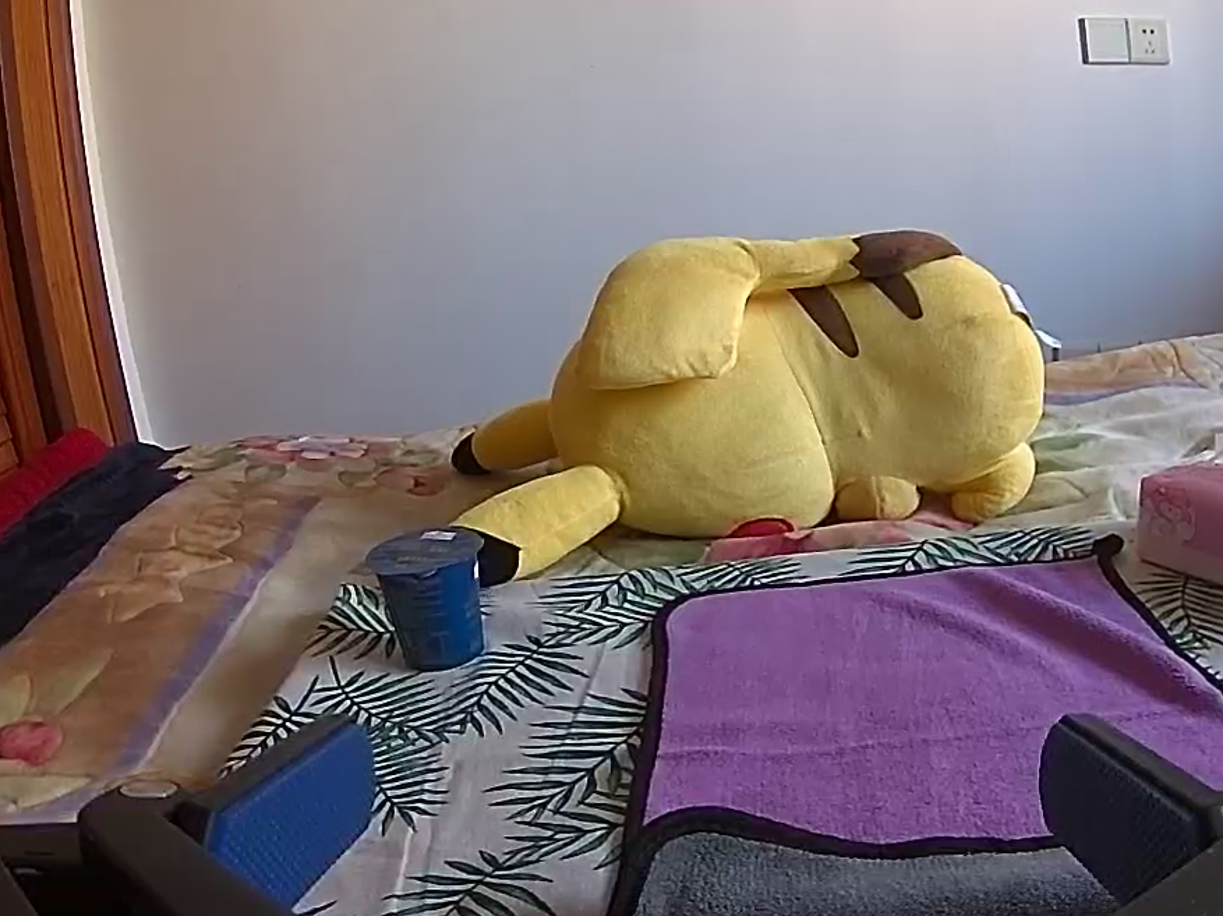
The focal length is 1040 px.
**Rotate the picture 90 degrees clockwise. Does the yellow plush toy end up above or below the blue cup?**
below

**Pick the item nearer the photo's left edge: the blue cup or the yellow plush toy?**
the blue cup

**Should the camera pan right to bring the purple towel near (915, 704) to the centre of the shot?**
yes

